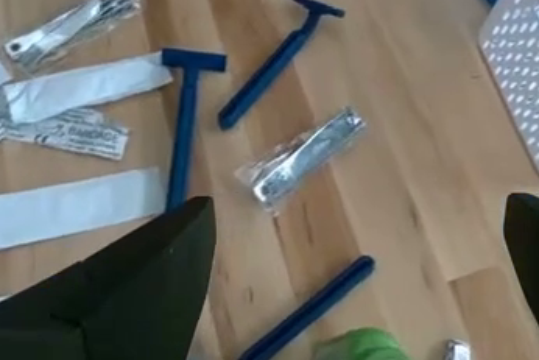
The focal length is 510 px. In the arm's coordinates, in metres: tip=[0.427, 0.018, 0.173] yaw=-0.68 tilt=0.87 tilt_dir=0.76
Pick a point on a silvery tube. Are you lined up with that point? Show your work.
Silvery tube: at (309, 155)
Where the gripper would land, going straight down: (293, 325)
Error right in the image ~ 0.006 m
Error up in the image ~ 0.095 m
Image right, in the arm's axes = (cos(yaw), sin(yaw)) = (cos(-0.68), sin(-0.68)) = (0.778, -0.629)
Image up, in the arm's axes = (-sin(yaw), cos(yaw)) = (0.629, 0.778)
Move = error right * image right + error up * image up = 0.006 * (0.778, -0.629) + 0.095 * (0.629, 0.778) = (0.064, 0.070) m
Goal = tip + move = (0.427, 0.018) + (0.064, 0.070) = (0.491, 0.088) m
Length of the move = sqrt(0.064**2 + 0.070**2) = 0.095 m
Lined up (within 0.02 m)? 0.095 >= 0.02, so no
